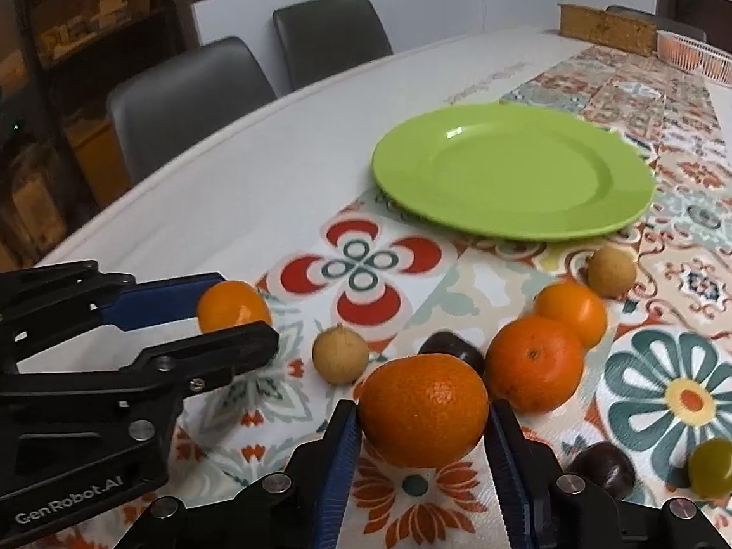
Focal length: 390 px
**In the photo, is the brown round fruit located at (338, 349) right or left of the green plate located at (513, 172)? Return JSON.**
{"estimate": "left"}

**Robot gripper fingers open to 7 centimeters: is the large orange located at (422, 409) too wide to fit between them? Return JSON.**
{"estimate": false}

**Which way, closer to the camera or farther from it, must the green plate located at (513, 172) be carried to arrive at the large orange located at (422, 409)? Return JSON.**
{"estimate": "closer"}

**camera-relative depth of the green plate located at (513, 172) versus the brown round fruit located at (338, 349): closer or farther? Return JSON.**
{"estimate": "farther"}

